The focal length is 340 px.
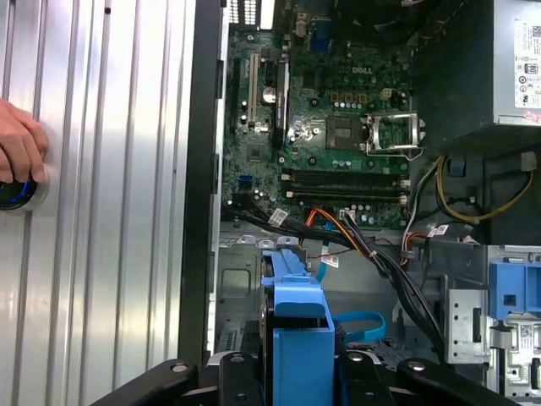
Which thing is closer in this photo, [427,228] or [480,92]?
[480,92]

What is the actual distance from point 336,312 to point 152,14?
1.507 ft

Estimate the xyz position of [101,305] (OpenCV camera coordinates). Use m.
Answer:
(-0.210, 0.124, 0.418)

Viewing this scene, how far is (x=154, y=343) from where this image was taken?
16.51 inches

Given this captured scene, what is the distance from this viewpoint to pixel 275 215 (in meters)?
0.345

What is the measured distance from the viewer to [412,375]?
0.107m

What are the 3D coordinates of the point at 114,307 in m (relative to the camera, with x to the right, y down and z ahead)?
(-0.193, 0.126, 0.419)

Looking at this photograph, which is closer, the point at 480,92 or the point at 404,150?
the point at 480,92

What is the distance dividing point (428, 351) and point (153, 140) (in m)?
0.415

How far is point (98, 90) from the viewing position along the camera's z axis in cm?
43.1

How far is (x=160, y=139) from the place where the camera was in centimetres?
43.3

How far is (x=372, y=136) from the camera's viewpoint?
419 mm

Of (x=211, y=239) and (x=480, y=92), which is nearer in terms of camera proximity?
(x=211, y=239)

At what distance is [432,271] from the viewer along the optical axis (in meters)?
0.362

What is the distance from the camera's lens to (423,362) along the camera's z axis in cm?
11.3

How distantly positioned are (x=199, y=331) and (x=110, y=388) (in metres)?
0.255

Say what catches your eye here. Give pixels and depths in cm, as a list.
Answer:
- blue carrier [297, 312]: 11.9 cm
- cage floor [240, 288]: 42.4 cm

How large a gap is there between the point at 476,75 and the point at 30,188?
0.498 metres
